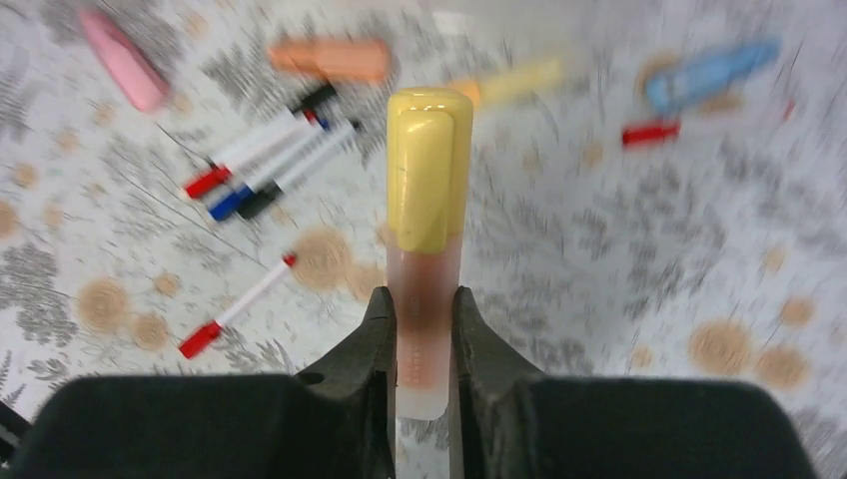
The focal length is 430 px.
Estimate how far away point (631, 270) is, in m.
0.292
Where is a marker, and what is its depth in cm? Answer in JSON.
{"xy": [210, 329], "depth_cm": 30.5}
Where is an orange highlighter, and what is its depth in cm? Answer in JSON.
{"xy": [345, 60], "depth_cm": 29.0}
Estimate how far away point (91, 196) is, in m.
0.321
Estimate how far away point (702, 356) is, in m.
0.289
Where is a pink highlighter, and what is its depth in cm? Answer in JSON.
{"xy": [136, 77], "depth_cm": 30.1}
